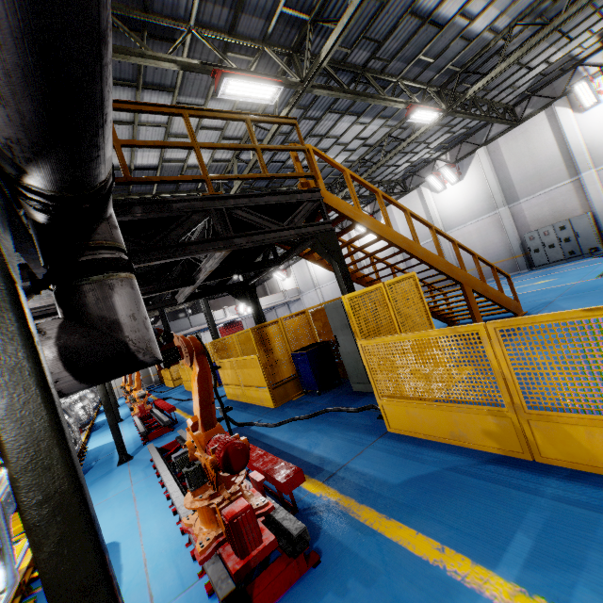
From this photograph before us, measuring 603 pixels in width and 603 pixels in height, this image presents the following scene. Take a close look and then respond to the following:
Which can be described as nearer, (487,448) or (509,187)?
(487,448)

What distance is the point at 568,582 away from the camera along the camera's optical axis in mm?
1971

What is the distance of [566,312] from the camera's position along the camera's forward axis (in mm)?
2572

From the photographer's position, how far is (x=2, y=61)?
0.90m

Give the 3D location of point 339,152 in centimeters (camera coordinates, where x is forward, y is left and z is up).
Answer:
(1522, -193, 754)

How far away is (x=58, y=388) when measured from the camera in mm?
1779

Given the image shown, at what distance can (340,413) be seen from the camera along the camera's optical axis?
243 inches

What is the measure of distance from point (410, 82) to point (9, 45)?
13818 mm

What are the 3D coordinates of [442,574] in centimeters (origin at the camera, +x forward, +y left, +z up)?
(230, -107, -208)

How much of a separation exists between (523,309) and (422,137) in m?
12.0

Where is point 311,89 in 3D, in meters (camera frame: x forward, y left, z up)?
(8.44, -0.28, 5.95)

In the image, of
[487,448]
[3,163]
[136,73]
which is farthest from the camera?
[136,73]

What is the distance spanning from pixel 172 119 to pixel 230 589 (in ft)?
36.6

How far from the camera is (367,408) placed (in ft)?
19.2

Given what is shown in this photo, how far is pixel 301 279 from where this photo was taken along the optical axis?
1469 inches

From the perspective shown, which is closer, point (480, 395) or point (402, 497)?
point (402, 497)

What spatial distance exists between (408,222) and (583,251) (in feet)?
48.5

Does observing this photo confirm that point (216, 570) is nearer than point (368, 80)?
Yes

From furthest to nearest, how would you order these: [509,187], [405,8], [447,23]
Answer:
[509,187]
[447,23]
[405,8]

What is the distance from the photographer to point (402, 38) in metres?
9.34

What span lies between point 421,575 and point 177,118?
38.1 ft

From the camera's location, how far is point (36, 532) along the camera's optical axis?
1.17m

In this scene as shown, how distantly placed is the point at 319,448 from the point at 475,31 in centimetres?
1376
